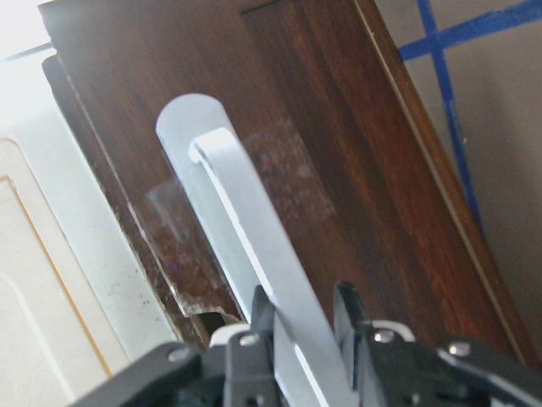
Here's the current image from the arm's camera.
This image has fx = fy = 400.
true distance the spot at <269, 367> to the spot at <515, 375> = 0.057 metres.
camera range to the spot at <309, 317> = 0.133 metres.
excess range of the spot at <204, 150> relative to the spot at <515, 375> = 0.035 metres.
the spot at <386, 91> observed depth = 0.261 metres.
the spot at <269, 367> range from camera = 0.089 metres.
